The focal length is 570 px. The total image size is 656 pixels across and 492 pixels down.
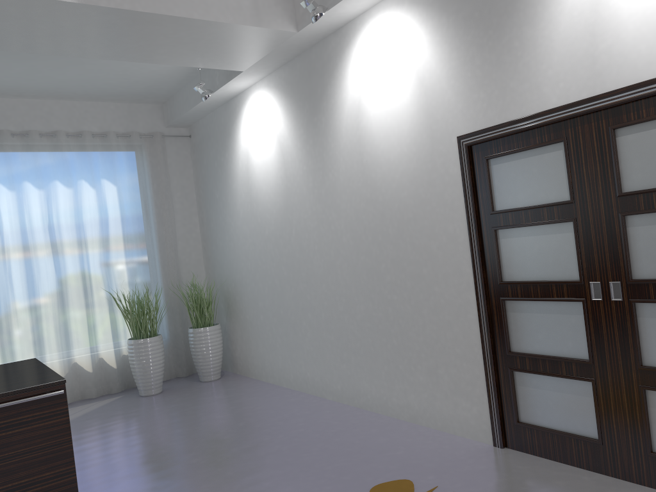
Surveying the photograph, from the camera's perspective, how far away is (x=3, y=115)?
20.7 ft

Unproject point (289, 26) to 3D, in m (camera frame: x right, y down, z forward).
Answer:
(-0.31, -1.77, 4.59)

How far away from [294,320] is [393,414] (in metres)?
1.56

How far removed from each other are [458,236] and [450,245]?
10 centimetres

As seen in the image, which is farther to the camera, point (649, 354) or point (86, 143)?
point (86, 143)

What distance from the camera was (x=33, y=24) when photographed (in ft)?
12.9

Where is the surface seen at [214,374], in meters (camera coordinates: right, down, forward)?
(-1.35, 1.53, 6.76)

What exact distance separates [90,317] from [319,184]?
339cm

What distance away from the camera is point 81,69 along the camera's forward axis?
18.8ft

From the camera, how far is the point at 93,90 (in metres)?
6.42

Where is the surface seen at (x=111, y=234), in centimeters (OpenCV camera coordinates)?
(-261, -14, 685)

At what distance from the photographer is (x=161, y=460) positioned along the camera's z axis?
4.24 meters

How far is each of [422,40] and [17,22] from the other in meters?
2.76

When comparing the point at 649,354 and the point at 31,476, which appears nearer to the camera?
the point at 649,354

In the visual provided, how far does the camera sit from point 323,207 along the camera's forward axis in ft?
16.7

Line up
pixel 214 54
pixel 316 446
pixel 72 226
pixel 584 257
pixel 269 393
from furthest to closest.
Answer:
pixel 72 226
pixel 269 393
pixel 214 54
pixel 316 446
pixel 584 257

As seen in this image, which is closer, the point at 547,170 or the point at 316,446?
the point at 547,170

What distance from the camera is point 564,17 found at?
10.0 ft

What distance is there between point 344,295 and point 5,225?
394 cm

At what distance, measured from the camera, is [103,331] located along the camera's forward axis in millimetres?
6692

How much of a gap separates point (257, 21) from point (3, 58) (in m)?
2.56

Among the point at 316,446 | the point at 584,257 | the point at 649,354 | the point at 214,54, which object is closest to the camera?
the point at 649,354

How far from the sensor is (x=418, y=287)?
4.20 meters
